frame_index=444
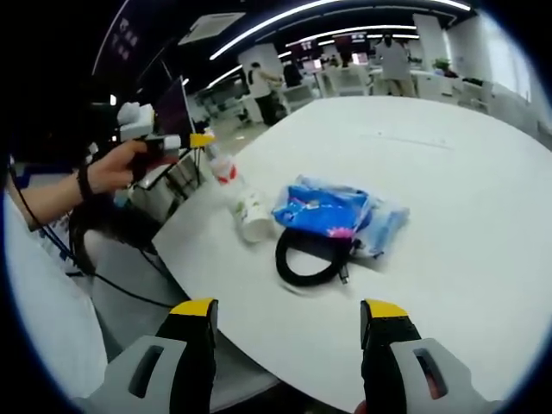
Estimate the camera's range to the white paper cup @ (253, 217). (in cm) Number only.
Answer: 28.9
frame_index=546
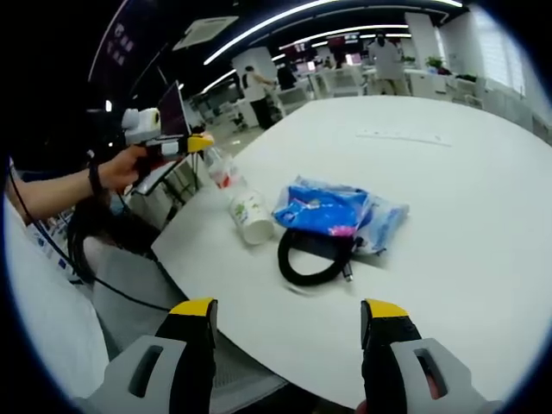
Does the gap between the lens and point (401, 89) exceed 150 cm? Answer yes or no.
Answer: yes
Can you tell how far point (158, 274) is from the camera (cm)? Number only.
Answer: 35.8
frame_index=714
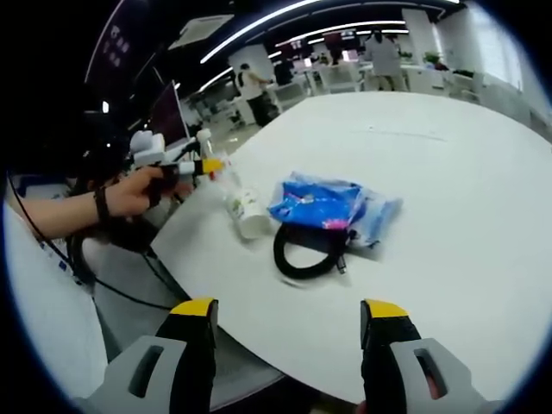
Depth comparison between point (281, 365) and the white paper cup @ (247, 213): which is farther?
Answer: white paper cup @ (247, 213)
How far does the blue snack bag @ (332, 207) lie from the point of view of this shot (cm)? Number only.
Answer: 25.8
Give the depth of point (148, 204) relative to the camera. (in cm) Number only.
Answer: 28.5
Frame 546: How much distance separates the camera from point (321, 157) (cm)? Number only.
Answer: 46.1
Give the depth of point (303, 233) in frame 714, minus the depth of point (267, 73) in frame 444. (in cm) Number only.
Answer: -214.4
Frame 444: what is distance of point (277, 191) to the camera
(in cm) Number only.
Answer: 41.4
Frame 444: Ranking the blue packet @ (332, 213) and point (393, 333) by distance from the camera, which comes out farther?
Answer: blue packet @ (332, 213)
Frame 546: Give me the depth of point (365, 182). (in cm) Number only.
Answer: 33.6
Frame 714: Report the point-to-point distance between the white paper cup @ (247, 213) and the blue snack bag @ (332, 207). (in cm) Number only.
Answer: 13.6
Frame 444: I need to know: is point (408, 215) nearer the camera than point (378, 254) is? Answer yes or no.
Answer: no
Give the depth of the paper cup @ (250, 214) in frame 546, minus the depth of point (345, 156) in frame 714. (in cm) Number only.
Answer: -11.2
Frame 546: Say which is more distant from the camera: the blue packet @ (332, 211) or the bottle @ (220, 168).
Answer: bottle
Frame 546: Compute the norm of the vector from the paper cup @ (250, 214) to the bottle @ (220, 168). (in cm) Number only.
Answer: 14.3
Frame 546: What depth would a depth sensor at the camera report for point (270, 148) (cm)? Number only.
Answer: 62.2
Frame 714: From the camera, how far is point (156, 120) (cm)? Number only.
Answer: 57.9
